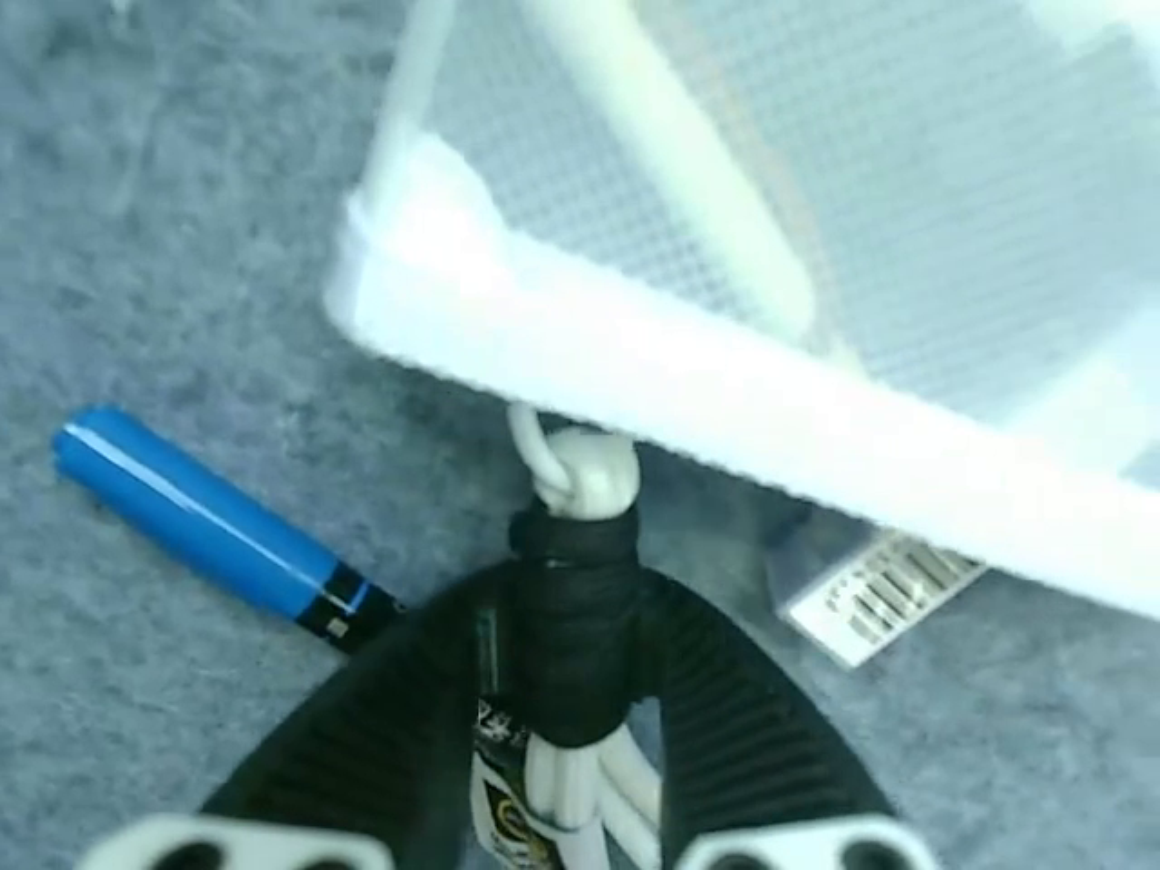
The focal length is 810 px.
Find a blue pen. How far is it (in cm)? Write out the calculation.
Location: (200, 517)
Opposite edges: (195, 569), (245, 496)
Apparent size = √((245 - 195)² + (569 - 496)²) = 88 px
Real size ≈ 1.2 cm
Distance from the camera = focal length × real size / apparent size = 810 × 1.2 / 88 = 11.0 cm
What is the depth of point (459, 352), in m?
0.07
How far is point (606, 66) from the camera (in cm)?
9.1
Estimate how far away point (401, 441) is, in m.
0.12
